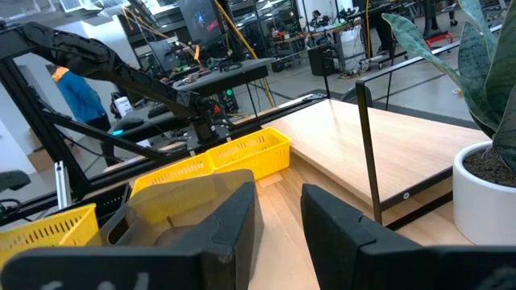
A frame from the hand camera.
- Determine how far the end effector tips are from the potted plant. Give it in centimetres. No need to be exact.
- 24 cm.
